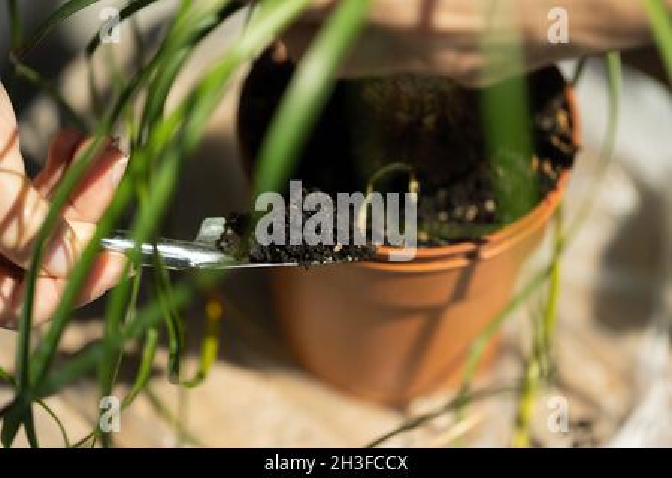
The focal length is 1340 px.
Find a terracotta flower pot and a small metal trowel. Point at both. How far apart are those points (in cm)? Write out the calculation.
Terracotta flower pot: at (405, 308), depth ≈ 55.3 cm
Small metal trowel: at (187, 250), depth ≈ 46.2 cm
Gap across the image ≈ 8.4 cm
Depth gap = 55.3 − 46.2 = 9.1 cm
Distance = √(gap across the image² + depth gap²) = √(8.4² + 9.1²) = 12.4 cm
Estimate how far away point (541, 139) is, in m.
0.554
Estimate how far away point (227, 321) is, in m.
0.650
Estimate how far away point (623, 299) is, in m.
0.660
